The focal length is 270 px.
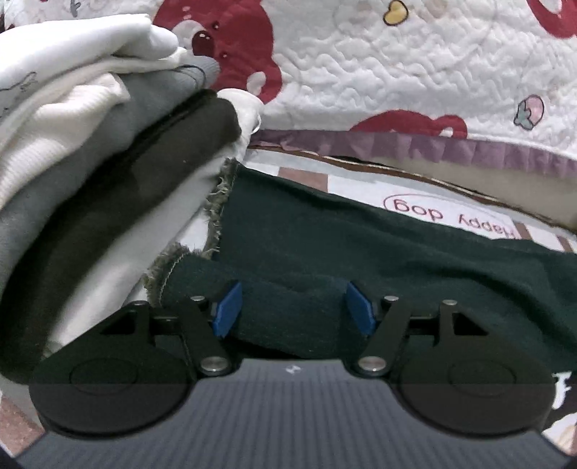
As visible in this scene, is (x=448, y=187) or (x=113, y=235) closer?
(x=113, y=235)

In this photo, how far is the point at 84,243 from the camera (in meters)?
0.139

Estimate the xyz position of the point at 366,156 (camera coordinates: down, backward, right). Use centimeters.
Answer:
(-10.5, -40.0, 11.8)

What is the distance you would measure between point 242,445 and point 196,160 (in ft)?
0.805

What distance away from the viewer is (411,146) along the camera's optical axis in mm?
378

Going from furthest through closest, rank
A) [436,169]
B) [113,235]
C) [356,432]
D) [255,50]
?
[436,169] > [255,50] > [113,235] > [356,432]

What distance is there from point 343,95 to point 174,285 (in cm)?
32.1

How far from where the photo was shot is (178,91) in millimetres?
221

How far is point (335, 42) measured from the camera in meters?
0.298

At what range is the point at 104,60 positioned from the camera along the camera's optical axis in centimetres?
11.8

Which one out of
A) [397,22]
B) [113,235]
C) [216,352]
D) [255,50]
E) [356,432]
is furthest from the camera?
[255,50]

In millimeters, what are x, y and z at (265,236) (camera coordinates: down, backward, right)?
(12, -247, -24)

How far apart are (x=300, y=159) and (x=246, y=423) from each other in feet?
1.231

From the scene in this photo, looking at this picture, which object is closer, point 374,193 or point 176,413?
point 176,413

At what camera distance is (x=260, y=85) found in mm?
354

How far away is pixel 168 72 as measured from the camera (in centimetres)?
20.6

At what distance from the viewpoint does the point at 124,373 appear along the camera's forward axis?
0.162ft

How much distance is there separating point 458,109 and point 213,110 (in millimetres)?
344

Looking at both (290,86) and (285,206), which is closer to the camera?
(285,206)

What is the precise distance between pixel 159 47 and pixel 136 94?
43mm

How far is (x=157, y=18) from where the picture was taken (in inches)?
10.99

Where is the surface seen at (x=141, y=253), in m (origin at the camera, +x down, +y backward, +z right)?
(0.025, -0.199, -0.126)

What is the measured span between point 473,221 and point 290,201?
0.289 m
